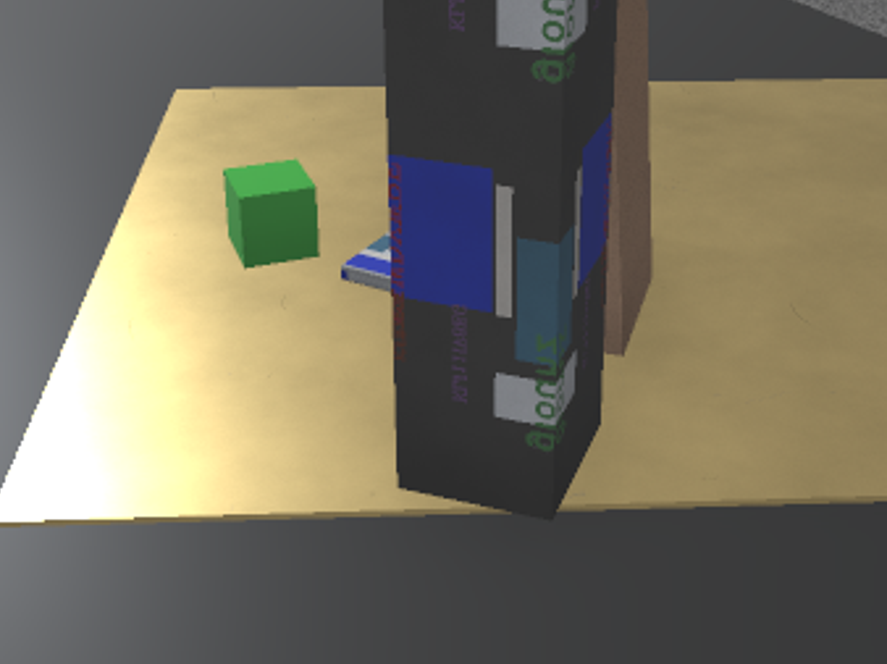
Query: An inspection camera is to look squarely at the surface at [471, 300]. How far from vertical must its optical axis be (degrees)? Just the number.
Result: 90
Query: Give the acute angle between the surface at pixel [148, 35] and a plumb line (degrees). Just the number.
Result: 90
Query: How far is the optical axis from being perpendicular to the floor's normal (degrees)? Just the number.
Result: 29
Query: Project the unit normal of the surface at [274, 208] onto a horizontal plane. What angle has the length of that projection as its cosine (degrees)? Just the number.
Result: 1
